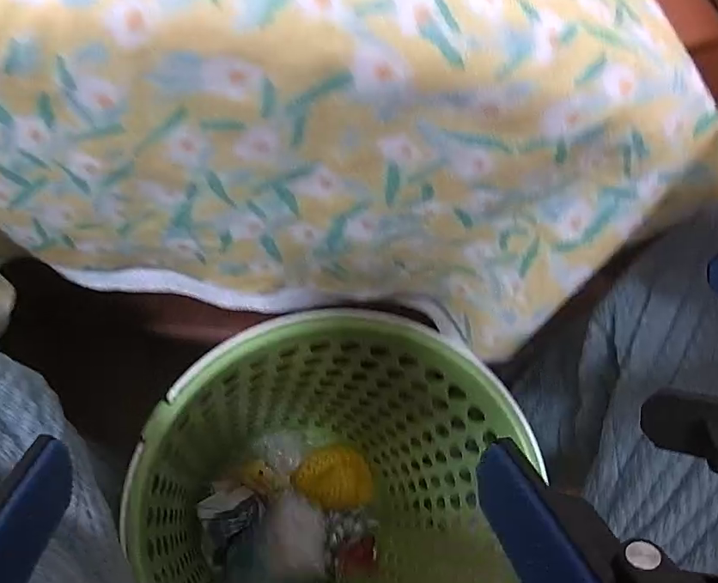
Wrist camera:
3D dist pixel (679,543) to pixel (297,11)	271 millimetres
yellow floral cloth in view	true
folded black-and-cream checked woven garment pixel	not found
